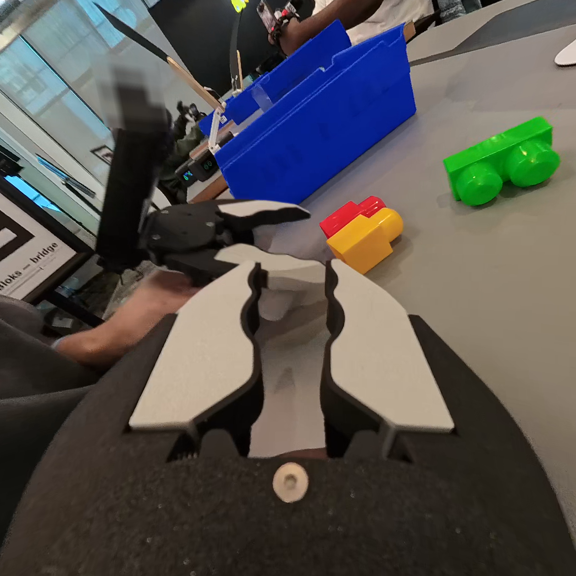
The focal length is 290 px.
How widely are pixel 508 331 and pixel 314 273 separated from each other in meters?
0.120

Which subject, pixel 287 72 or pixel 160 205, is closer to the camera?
pixel 287 72

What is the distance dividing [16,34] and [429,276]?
557.8 centimetres

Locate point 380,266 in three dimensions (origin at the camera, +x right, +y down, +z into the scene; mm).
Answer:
(78, -19, 236)

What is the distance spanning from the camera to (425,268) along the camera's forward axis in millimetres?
207

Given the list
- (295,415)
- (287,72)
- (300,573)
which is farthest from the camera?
(287,72)

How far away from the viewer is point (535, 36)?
34.7cm

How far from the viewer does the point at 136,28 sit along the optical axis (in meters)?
3.823

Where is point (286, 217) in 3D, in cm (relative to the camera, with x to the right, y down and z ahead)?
(-0.1, -7.1, 28.5)

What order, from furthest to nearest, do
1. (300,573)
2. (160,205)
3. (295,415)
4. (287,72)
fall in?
(160,205) > (287,72) > (295,415) > (300,573)

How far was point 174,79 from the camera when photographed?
403.9 centimetres

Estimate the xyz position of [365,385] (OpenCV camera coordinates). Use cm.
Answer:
(1.9, 2.4, 7.0)

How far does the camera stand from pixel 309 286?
0.212m

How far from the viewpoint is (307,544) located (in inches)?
1.68

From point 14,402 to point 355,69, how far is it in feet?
1.520

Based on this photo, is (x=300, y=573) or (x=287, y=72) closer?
(x=300, y=573)

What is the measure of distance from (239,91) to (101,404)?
95.26 inches

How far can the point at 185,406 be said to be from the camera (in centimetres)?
6.6

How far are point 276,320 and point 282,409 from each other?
0.071 m

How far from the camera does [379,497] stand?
4.8 centimetres

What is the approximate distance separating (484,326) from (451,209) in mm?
117

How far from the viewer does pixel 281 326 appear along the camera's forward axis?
0.256 meters

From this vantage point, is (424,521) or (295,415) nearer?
(424,521)
